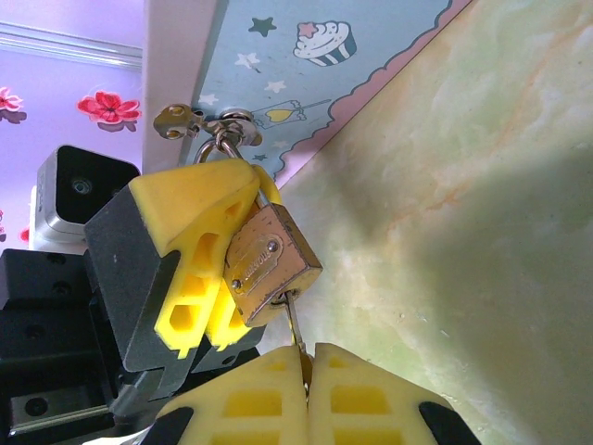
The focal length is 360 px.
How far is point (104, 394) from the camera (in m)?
0.121
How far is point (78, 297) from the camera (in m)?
0.133
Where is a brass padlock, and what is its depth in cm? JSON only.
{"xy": [271, 263], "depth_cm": 10.3}
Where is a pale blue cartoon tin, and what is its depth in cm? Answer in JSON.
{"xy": [306, 74], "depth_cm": 11.4}
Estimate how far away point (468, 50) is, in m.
0.090
